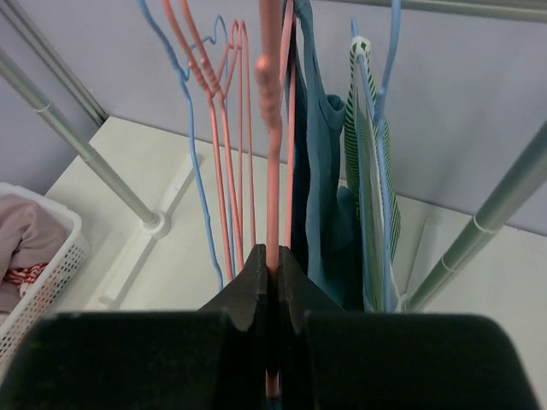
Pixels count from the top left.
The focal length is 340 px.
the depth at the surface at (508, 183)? Its depth is about 8.6 in.
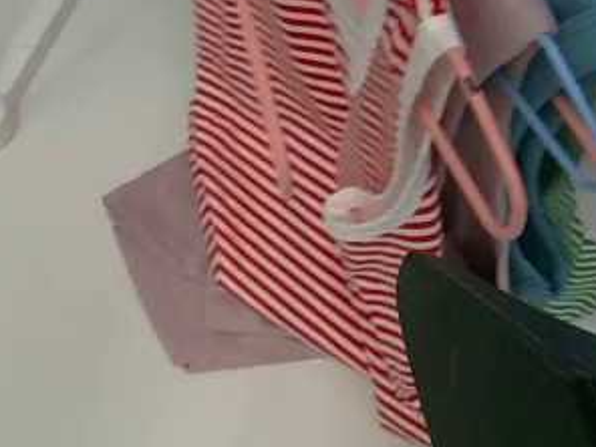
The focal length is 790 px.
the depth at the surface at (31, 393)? Its depth is about 22.6 in.
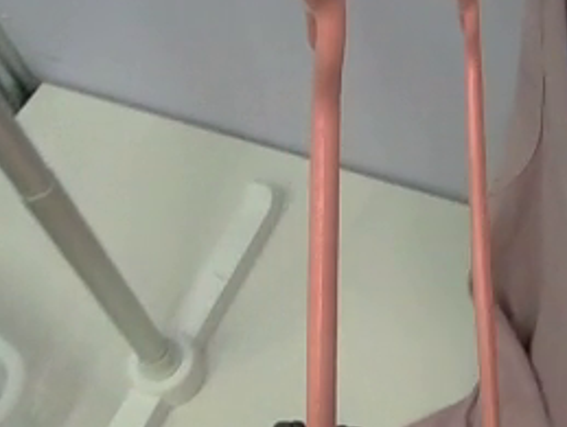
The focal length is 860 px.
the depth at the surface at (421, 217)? Its depth is about 28.7 in.
